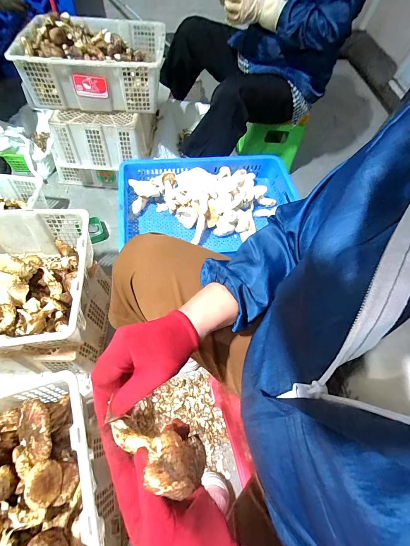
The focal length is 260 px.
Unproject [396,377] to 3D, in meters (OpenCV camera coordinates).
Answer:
(0.093, 0.051, 0.140)

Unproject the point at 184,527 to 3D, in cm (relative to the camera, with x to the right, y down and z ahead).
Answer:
(-2.1, 22.1, 23.5)

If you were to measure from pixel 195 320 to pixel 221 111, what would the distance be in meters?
0.762

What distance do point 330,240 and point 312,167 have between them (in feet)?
4.372

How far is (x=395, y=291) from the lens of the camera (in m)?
0.133

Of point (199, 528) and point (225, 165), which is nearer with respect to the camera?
point (199, 528)

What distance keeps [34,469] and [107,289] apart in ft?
1.764

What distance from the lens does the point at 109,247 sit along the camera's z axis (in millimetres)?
1019

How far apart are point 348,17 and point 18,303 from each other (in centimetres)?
117.4

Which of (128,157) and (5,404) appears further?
(128,157)

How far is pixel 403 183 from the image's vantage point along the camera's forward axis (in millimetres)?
169

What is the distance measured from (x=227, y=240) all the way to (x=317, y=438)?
751 millimetres

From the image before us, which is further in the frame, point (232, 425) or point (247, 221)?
point (247, 221)

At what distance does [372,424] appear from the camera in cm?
12.7

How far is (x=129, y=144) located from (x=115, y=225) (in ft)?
1.067

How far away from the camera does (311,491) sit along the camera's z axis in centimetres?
19.1

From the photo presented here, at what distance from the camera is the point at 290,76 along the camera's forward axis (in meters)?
0.861

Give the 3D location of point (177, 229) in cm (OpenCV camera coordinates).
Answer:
(-10.4, -15.3, 88.0)

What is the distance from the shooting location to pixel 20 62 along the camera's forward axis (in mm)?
744

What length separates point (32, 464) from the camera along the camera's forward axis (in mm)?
455

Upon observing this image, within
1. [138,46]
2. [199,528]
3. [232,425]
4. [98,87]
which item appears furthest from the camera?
[138,46]

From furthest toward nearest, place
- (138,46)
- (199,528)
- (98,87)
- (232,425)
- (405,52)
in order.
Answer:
1. (405,52)
2. (138,46)
3. (98,87)
4. (232,425)
5. (199,528)

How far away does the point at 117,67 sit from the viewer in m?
0.751
